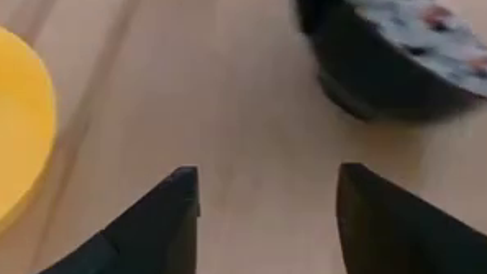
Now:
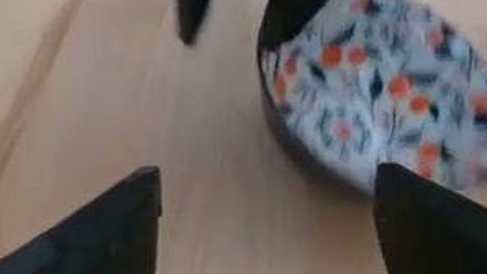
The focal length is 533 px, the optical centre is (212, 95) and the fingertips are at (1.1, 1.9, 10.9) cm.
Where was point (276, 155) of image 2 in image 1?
[326, 112]
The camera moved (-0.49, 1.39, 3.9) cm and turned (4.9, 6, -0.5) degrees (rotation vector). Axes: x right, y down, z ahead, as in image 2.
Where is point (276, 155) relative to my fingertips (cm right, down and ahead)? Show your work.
In image 1: (326, 112)
Lens distortion: too large to triangulate
Depth: about 26.5 cm
Right of the camera = (x - centre x) * depth / focal length = (276 - 212) * 26.5 / 533 = 3.2 cm
Down from the camera = (y - centre y) * depth / focal length = (155 - 95) * 26.5 / 533 = 3.0 cm
From the fingertips = (right, down, depth) - fingertips = (3.2, 3.0, 26.5) - (1.1, 1.9, 10.9) = (2.1, 1.1, 15.6) cm
Is that point where the fingertips would close? no
